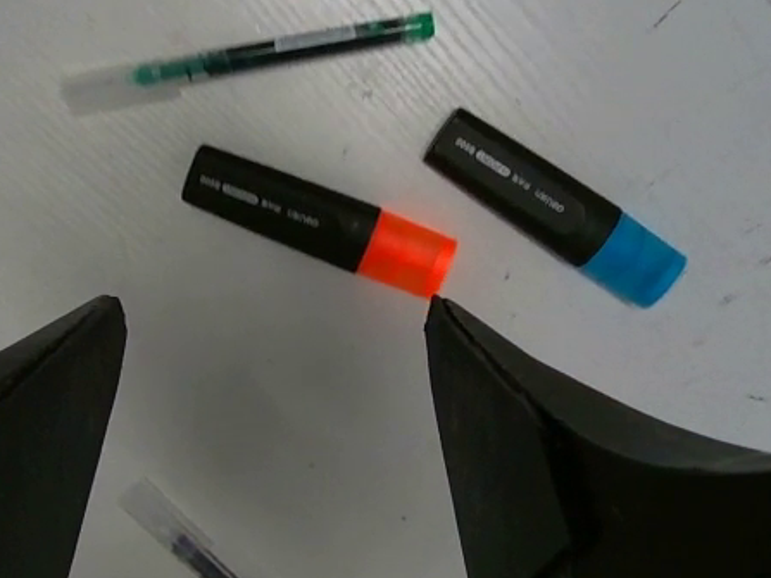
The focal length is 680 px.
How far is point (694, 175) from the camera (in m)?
0.26
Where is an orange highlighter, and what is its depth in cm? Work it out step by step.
Location: (314, 219)
Opposite edges: (189, 175), (448, 270)
Size in the image = √((448 − 189)² + (270 − 175)²) = 276 px
True size ≈ 10.4 cm
Distance from the camera = focal length × true size ÷ size in the image = 680 × 10.4 ÷ 276 = 25.6 cm
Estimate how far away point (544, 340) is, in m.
0.28
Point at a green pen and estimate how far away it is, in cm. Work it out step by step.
Location: (157, 80)
Opposite edges: (65, 96), (433, 29)
Size in the image = √((433 − 65)² + (96 − 29)²) = 374 px
True size ≈ 14.2 cm
Distance from the camera = focal length × true size ÷ size in the image = 680 × 14.2 ÷ 374 = 25.8 cm
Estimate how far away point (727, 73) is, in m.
0.25
